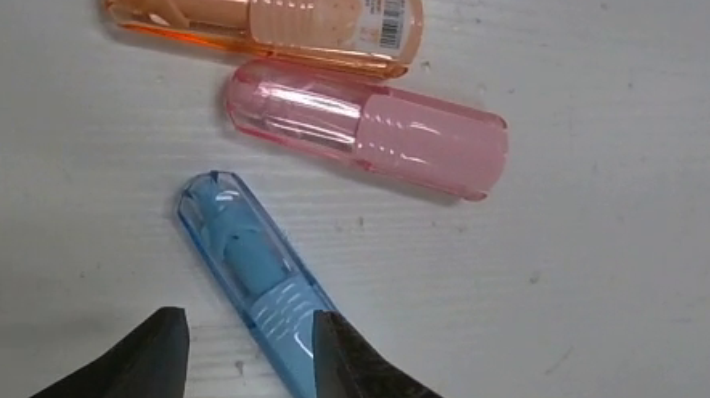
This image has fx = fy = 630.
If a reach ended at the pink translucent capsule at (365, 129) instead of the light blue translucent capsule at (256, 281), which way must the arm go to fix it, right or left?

Left

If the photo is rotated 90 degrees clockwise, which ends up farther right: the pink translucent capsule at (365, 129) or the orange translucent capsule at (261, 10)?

The orange translucent capsule

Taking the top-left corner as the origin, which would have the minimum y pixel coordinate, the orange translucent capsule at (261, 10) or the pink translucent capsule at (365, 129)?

The orange translucent capsule

